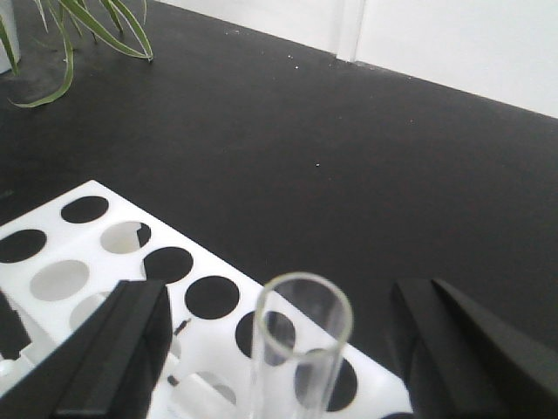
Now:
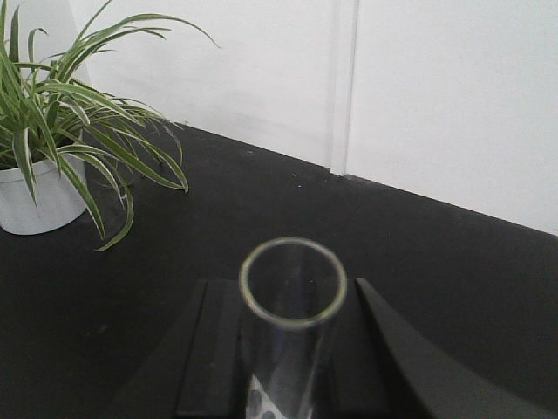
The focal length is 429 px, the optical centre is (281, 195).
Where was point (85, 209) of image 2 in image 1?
[11, 66]
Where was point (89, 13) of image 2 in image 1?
out of view
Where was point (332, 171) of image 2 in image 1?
[339, 57]
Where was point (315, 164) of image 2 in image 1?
[317, 49]
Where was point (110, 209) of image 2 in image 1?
[46, 69]
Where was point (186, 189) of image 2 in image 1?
[149, 58]
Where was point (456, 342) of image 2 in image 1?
[506, 243]
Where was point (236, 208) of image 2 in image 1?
[213, 82]
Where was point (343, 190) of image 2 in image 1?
[351, 76]
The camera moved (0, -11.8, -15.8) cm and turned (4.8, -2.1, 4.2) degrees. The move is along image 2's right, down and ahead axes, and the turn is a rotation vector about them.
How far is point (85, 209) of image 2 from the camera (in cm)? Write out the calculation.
Match in image 1: (11, 66)
Lens distortion: small
Corrected for the turn = (11, 66) rotated by (-4.8, 2.1, -4.2) degrees = (30, 125)
Parallax in y = 125 - 209 = -84 px
Pixels from centre = 125 - 195 = -70 px
Depth = (focal length * move down - pixels from centre * move ahead) / parallax = (429 * (-11.8) - (-70) * (-15.8)) / (-84) = (-5062.2 - 1106) / (-84) = -6168.2 / (-84) = 73.4 cm
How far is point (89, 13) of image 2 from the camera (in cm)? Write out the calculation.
Match in image 1: out of view, so can't triangulate
Depth ≈ 102.5 cm
